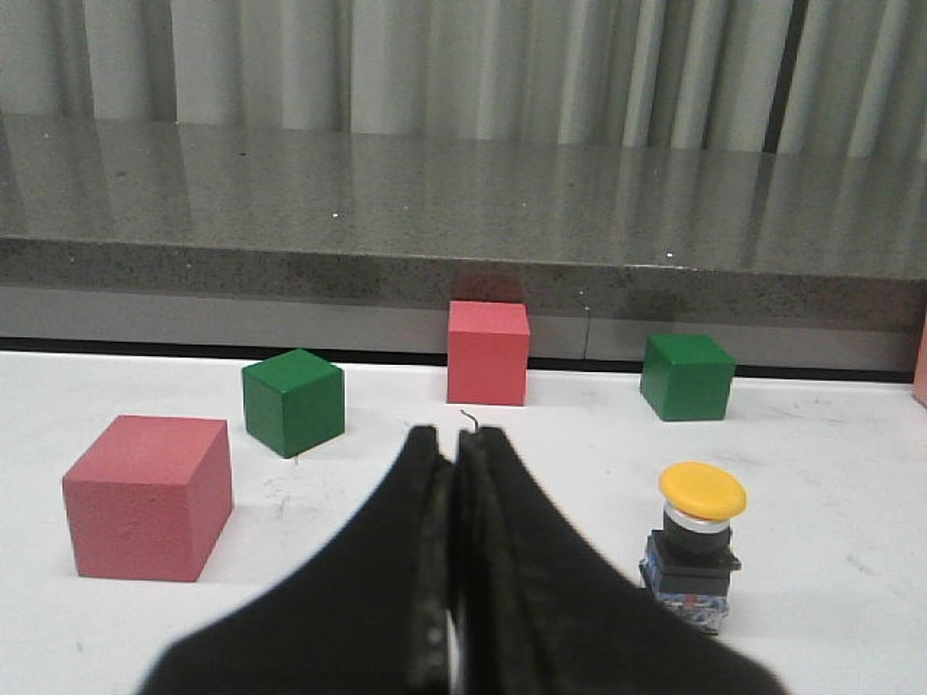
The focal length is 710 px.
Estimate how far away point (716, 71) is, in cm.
111.8
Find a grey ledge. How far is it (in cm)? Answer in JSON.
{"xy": [768, 252], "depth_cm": 61.0}
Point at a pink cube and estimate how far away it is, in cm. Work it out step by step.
Position in the image: (149, 491)
Endpoints: (63, 495), (231, 500)
Size in the image = sqrt((231 - 63)**2 + (500 - 495)**2) = 168 px
Actual size ~ 8.5 cm
Distance from the camera = focal length * actual size / size in the image = 710 * 8.5 / 168 = 35.9 cm
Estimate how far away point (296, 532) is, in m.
0.39
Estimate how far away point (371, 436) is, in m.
0.49
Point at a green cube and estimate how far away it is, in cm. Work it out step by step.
Position in the image: (294, 390)
Endpoints: (290, 353), (298, 452)
Size in the image = sqrt((298 - 290)**2 + (452 - 353)**2) = 99 px
Actual size ~ 6.8 cm
Distance from the camera = focal length * actual size / size in the image = 710 * 6.8 / 99 = 48.8 cm
